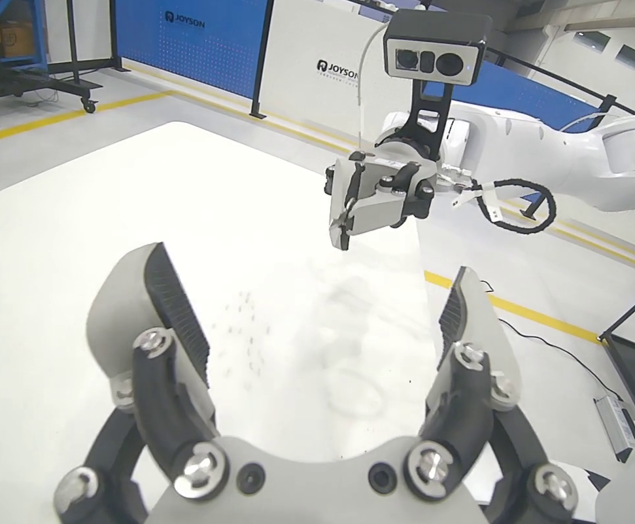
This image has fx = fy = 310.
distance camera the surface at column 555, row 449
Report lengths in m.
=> 1.15 meters.
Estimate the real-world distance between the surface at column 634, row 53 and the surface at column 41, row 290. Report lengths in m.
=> 6.33 meters.
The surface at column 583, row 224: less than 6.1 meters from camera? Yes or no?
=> Yes.
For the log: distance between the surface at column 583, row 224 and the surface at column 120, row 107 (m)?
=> 4.82 meters.
